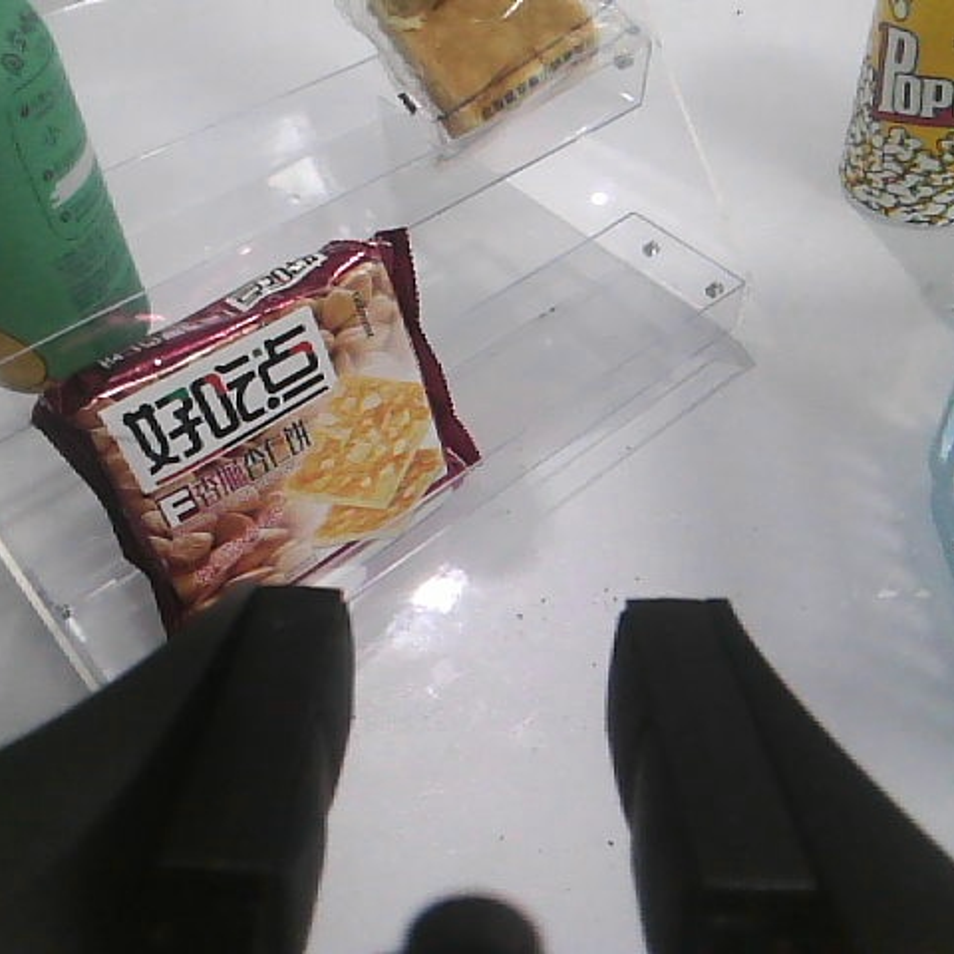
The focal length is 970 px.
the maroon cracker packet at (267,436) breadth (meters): 0.138
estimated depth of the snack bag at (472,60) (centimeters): 41.3
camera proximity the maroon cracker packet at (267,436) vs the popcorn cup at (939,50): maroon cracker packet
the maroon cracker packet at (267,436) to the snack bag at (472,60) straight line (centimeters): 18.4
